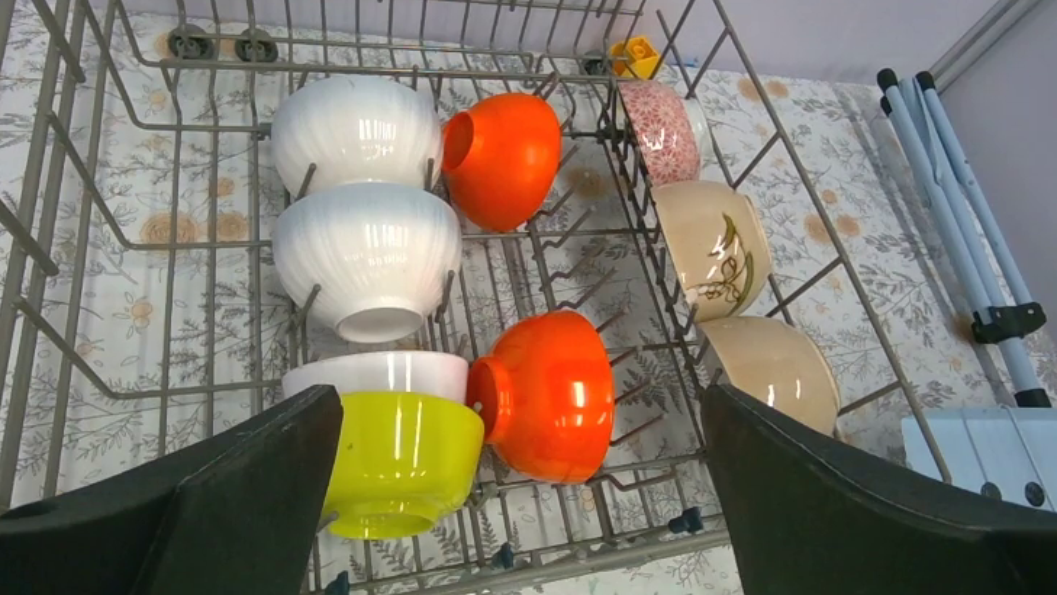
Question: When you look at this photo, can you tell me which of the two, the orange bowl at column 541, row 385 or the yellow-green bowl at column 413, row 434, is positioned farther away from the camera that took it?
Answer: orange bowl

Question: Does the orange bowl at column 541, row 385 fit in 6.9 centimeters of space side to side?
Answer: Nope

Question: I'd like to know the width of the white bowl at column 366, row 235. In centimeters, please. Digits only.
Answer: 10.7

